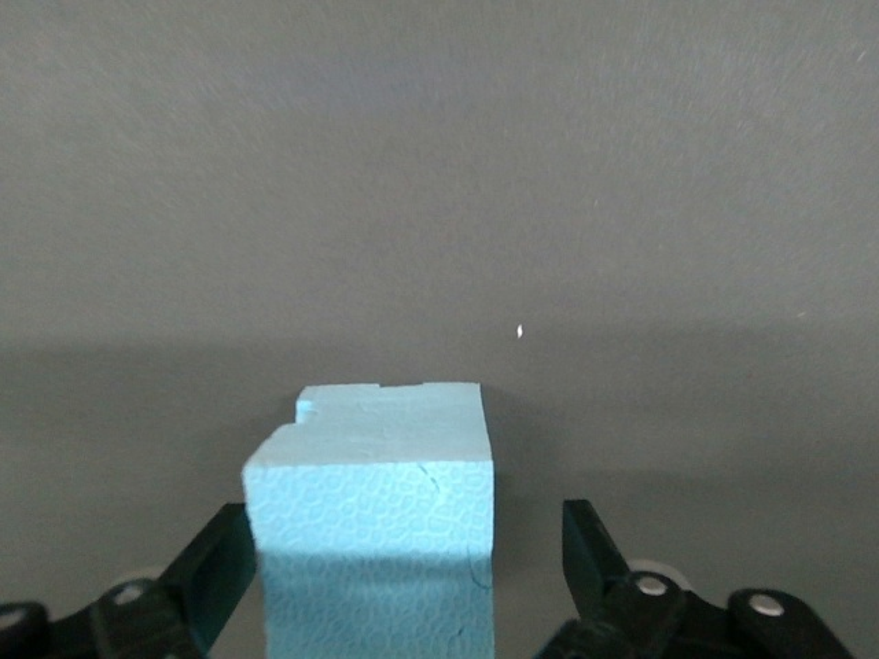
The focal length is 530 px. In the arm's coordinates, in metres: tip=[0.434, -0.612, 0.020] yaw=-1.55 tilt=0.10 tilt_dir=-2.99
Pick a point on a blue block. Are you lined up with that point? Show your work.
Blue block: pixel (372, 527)
Going straight down, the gripper lands at: (410, 536)
Error right in the picture ≈ -0.008 m
Error up in the picture ≈ 0.022 m
Picture right, in the arm's axes = (cos(yaw), sin(yaw)) = (cos(-1.55), sin(-1.55)) = (0.021, -1.000)
Picture up, in the arm's axes = (-sin(yaw), cos(yaw)) = (1.000, 0.021)
Move = error right × picture right + error up × picture up = -0.008 × (0.021, -1.000) + 0.022 × (1.000, 0.021) = (0.022, 0.008) m
Target = tip + move = (0.434, -0.612) + (0.022, 0.008) = (0.456, -0.604) m
Distance to move = √(0.022² + 0.008²) = 0.023 m
Lined up (within 0.02 m)? 0.023 ≥ 0.02, so no
